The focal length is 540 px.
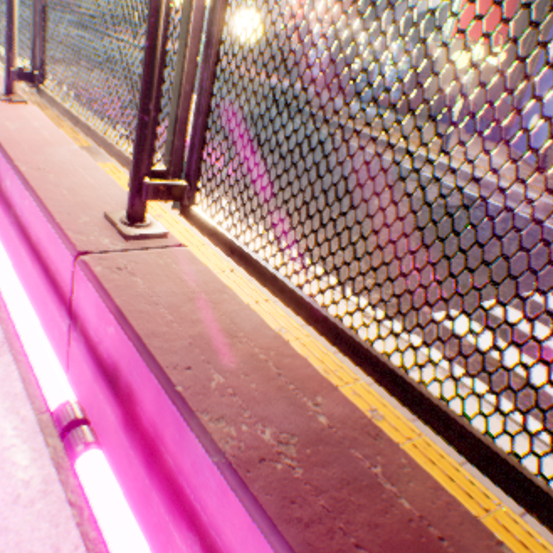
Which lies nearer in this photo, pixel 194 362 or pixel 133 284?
pixel 194 362

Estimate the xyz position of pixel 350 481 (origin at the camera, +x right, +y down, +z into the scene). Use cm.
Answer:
(17, 48, 131)

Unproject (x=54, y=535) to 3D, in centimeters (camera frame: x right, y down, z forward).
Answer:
(-77, 88, 182)

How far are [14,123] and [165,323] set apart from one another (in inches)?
98.9

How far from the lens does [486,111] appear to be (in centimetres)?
1828

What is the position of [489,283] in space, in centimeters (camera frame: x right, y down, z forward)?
(48, 1, 127)

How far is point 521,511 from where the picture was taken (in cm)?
281

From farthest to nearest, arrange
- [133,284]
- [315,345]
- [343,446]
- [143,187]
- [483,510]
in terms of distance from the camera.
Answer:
1. [315,345]
2. [483,510]
3. [143,187]
4. [133,284]
5. [343,446]

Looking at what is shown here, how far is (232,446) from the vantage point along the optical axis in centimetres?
131

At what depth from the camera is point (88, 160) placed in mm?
3048

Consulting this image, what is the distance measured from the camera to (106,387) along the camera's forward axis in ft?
6.05

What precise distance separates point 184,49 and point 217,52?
219 millimetres

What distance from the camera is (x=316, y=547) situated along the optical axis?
1.13m

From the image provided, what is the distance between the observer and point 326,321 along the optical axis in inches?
65.5

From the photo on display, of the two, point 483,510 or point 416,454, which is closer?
point 483,510

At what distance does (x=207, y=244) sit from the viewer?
4.85 meters

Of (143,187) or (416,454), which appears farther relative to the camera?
(416,454)

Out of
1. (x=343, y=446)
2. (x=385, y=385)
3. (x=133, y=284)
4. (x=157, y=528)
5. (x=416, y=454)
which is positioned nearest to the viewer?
(x=343, y=446)

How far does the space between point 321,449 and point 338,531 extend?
232 mm

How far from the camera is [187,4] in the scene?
6.90ft

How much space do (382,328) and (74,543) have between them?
3.21 m

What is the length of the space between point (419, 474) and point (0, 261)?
186 centimetres

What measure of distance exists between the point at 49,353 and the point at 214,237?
75cm
